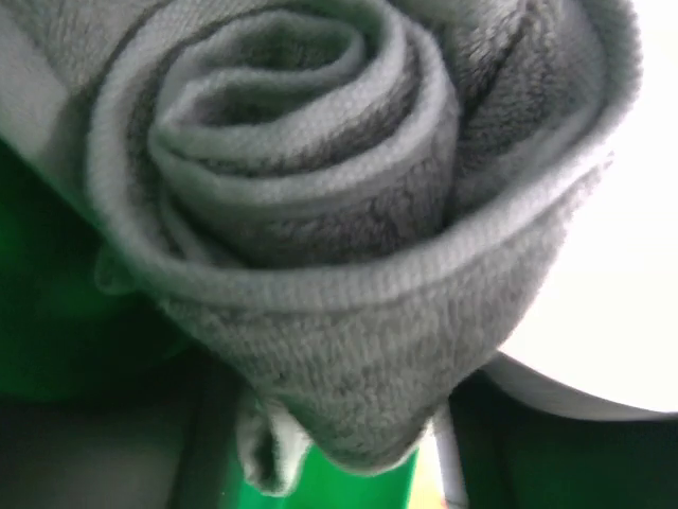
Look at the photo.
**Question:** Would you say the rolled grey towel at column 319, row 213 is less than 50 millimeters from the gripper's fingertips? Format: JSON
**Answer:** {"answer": false}

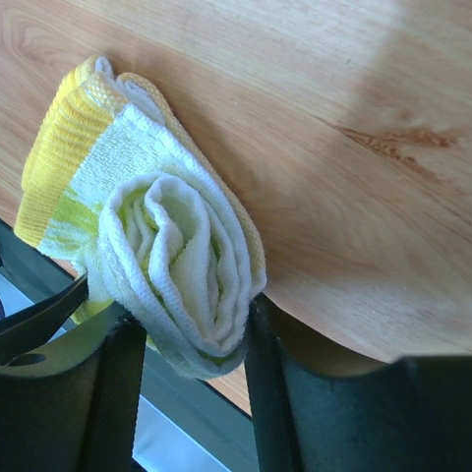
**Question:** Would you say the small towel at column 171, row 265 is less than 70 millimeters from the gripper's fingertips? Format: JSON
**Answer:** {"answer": true}

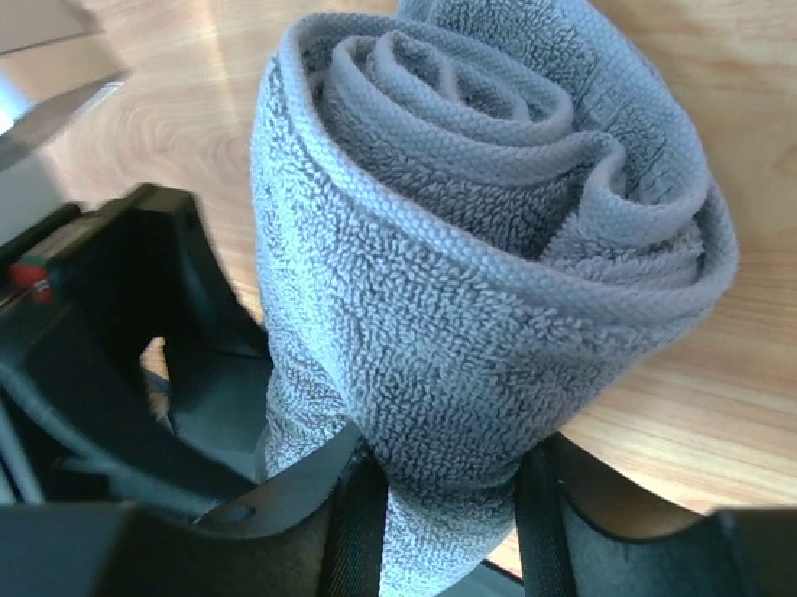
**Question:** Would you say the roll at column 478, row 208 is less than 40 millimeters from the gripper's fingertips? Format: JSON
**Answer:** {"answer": false}

